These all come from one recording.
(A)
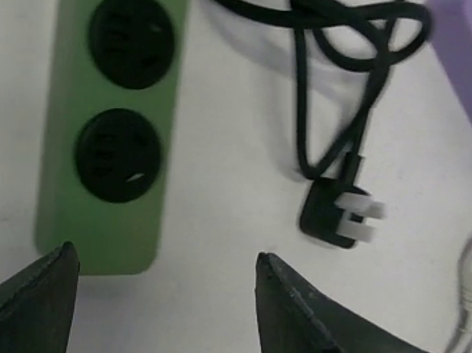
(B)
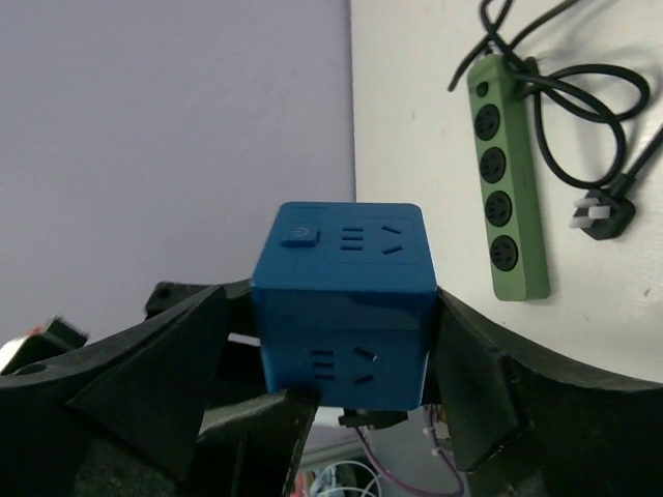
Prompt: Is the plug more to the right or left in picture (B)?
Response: Right

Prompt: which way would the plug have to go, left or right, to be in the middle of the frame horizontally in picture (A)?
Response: Left

